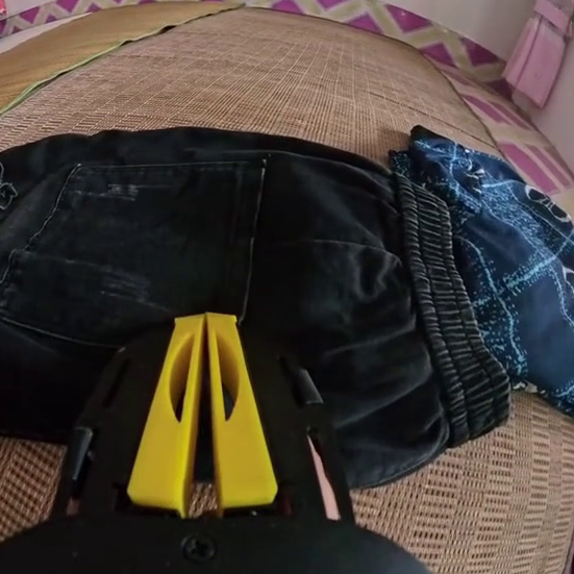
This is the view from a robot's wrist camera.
- point 99,113 camera range: 475mm
- range point 124,82 to point 99,113: 187mm
- Distance (point 96,119, point 70,114): 94mm
- distance camera to point 139,107: 499mm
- depth diff point 124,82 - point 70,114: 110mm
